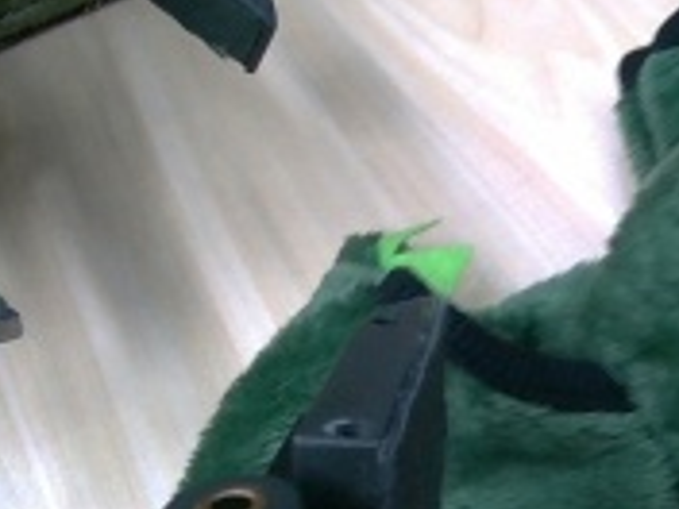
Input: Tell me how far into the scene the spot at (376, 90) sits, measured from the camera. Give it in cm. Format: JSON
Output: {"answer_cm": 24.5}
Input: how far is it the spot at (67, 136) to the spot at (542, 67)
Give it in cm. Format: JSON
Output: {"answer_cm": 14.2}
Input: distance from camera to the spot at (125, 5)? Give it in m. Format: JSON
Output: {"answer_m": 0.305}
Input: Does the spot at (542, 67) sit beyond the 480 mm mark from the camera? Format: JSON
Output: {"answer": false}
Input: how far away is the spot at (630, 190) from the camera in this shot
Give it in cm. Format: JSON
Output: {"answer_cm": 19.8}
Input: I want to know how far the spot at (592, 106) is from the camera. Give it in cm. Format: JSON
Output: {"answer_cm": 21.7}
